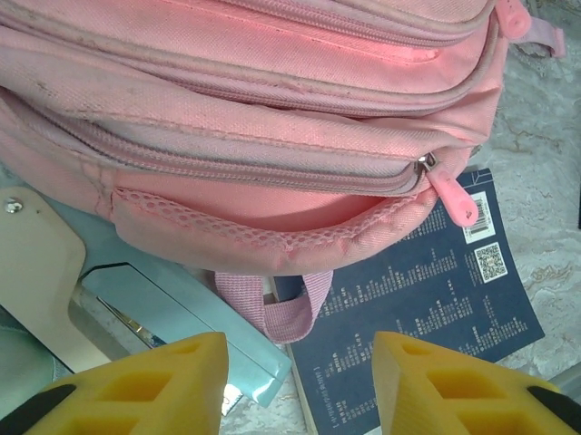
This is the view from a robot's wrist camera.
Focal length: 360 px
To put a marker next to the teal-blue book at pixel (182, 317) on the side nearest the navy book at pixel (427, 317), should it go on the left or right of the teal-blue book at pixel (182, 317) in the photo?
right
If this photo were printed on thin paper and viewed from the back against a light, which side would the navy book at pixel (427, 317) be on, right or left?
left
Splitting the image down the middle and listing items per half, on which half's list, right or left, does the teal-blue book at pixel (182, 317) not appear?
right
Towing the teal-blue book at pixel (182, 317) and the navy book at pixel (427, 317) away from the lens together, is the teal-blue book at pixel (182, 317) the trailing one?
yes
